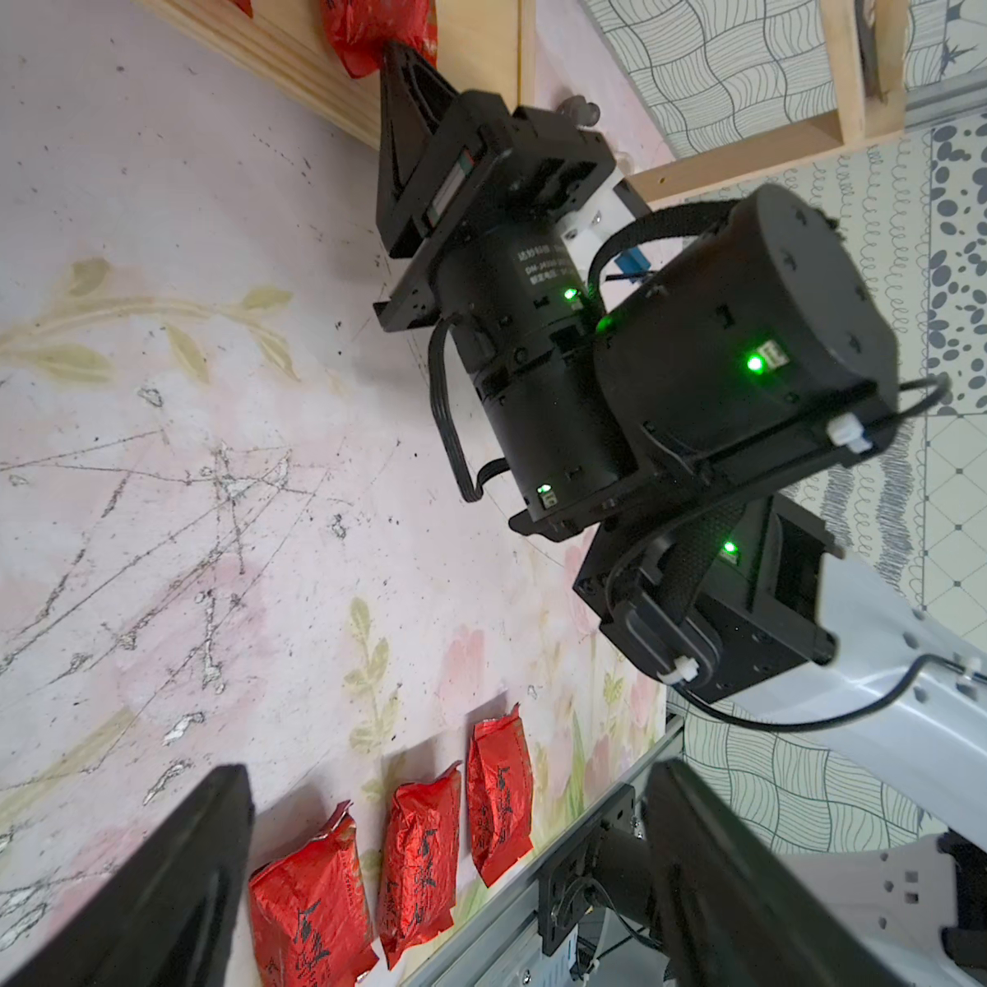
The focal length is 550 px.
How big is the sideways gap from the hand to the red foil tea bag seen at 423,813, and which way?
Left: 14 millimeters
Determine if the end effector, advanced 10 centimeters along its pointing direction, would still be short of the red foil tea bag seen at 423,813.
Yes
